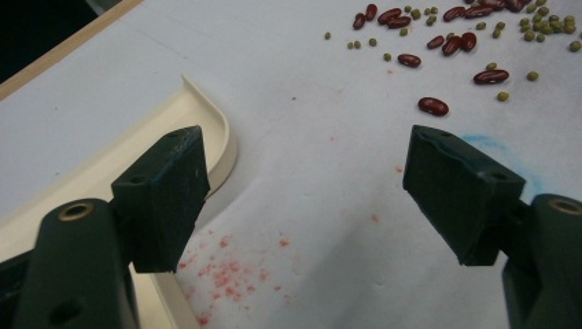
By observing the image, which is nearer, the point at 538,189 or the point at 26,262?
the point at 26,262

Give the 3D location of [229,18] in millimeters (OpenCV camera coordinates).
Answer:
(-55, -135, 274)

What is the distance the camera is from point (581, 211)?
6.6cm

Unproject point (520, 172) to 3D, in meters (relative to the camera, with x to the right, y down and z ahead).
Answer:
(0.106, 0.004, 0.135)

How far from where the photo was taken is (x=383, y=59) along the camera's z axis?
19.5 centimetres

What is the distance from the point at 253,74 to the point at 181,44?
3.83 inches

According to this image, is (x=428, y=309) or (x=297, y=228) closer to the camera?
(x=428, y=309)

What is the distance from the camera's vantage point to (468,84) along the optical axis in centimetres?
16.7

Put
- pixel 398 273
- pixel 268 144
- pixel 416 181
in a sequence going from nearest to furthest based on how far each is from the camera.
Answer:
pixel 416 181, pixel 398 273, pixel 268 144

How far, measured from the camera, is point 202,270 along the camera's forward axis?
0.149 metres

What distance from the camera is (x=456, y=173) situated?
0.079 metres

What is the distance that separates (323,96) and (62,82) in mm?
268

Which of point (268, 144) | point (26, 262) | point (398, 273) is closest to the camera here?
point (26, 262)

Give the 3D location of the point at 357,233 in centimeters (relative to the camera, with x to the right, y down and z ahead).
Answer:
(3.2, 3.3, 13.9)

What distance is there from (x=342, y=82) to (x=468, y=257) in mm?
140

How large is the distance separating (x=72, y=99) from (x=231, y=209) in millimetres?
215

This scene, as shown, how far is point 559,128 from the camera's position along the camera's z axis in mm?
141

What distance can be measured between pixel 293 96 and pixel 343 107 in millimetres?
36

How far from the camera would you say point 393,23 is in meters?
0.207

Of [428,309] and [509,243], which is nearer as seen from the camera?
[509,243]

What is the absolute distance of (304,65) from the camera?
0.696 ft

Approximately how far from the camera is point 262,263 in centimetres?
14.3

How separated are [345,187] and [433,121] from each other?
0.200ft
